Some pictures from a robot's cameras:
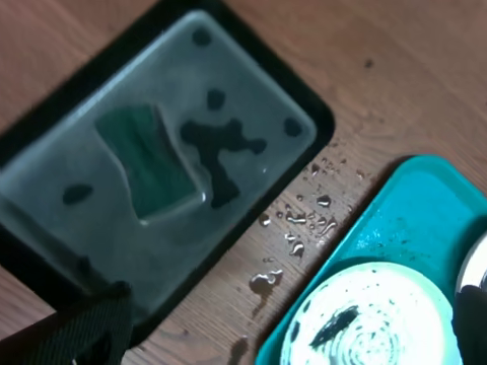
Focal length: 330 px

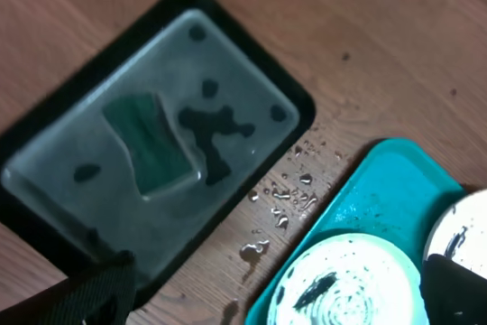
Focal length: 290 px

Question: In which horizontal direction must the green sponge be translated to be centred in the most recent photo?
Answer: Right.

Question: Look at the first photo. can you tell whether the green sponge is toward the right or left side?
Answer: Left.

